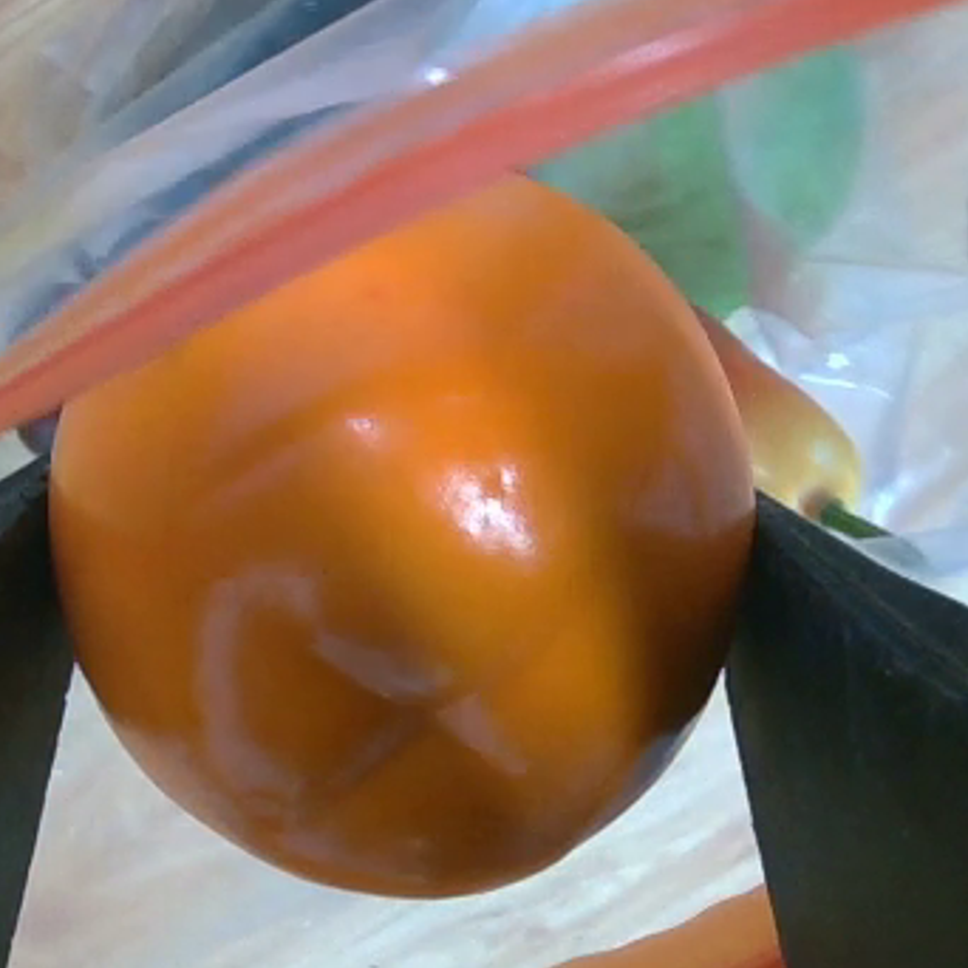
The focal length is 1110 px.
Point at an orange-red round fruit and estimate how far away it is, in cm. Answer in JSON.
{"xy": [400, 542], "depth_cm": 9.9}
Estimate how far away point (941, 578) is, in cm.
32.7
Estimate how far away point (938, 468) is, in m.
0.33
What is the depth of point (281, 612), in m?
0.10
